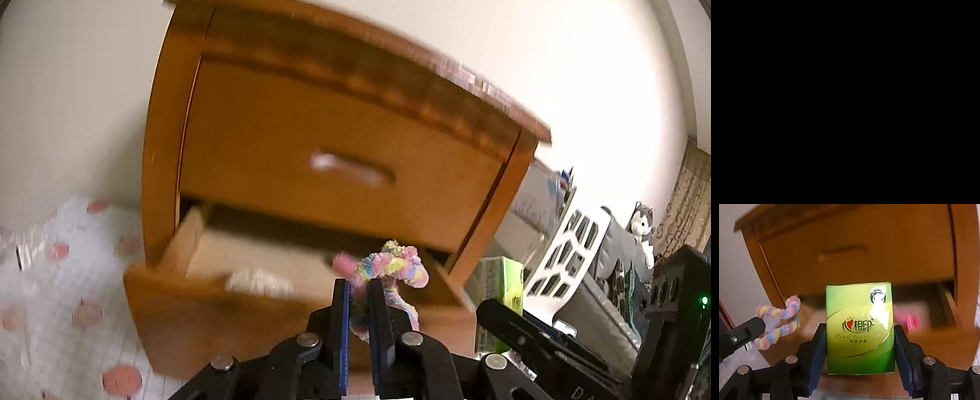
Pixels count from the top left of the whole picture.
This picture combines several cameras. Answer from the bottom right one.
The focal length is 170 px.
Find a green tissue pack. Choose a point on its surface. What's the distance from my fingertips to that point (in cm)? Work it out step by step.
Where the fingertips would meet: pixel (859, 326), depth ≈ 12.9 cm
Green tissue pack: pixel (860, 327), depth ≈ 10.2 cm
Forward = object depth − fingertip depth = 10.2 − 12.9 = -2.7 cm
Right of the fingertips ≈ 0.1 cm
Down from the fingertips ≈ -0.7 cm
Straight-line distance = √(forward² + right² + down²) = √((-2.7)² + 0.1² + (-0.7)²) = 2.8 cm
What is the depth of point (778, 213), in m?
0.302
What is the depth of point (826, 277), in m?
0.348
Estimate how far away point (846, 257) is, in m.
0.313
